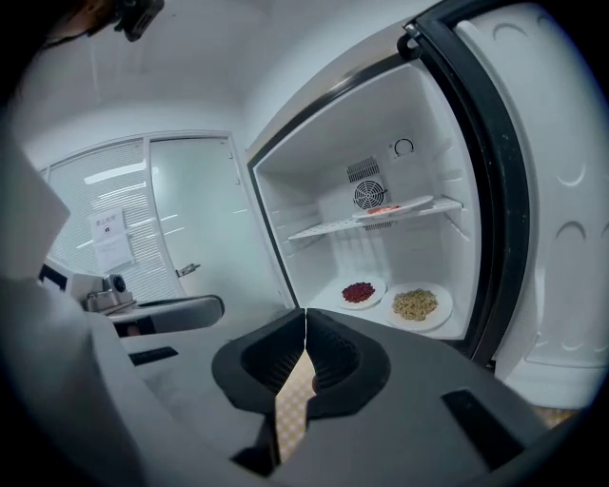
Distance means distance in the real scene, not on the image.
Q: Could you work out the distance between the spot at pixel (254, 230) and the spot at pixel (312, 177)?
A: 126.6 centimeters.
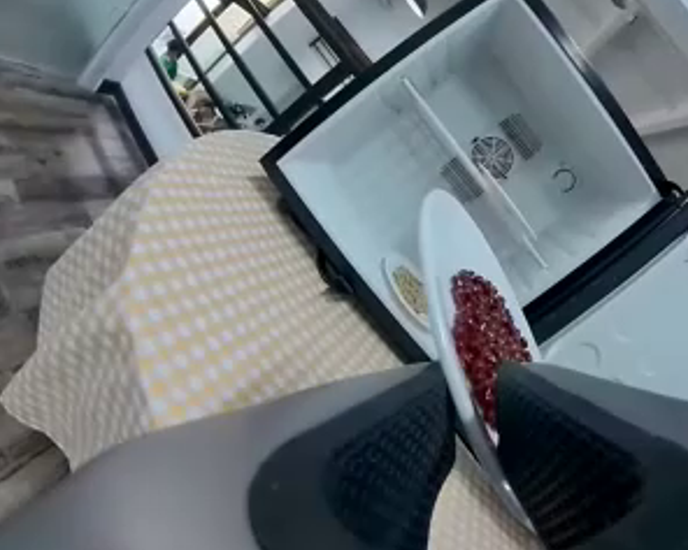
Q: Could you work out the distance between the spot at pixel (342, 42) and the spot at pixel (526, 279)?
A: 113.1 centimeters.
